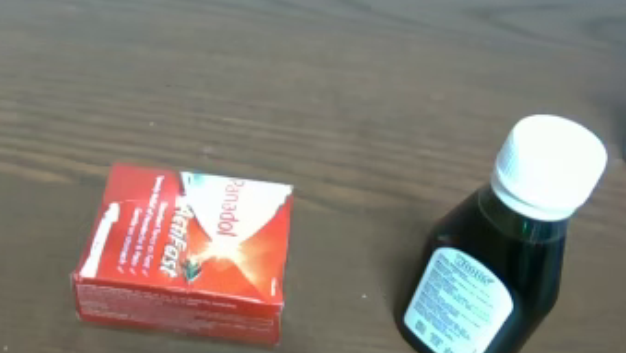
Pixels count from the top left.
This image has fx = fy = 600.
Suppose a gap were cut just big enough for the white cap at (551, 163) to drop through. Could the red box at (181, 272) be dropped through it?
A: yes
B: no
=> B
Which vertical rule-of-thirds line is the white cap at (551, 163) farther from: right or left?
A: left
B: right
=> A
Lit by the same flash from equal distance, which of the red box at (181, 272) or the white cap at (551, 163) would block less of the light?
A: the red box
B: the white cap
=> B
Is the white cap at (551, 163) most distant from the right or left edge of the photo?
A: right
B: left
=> B
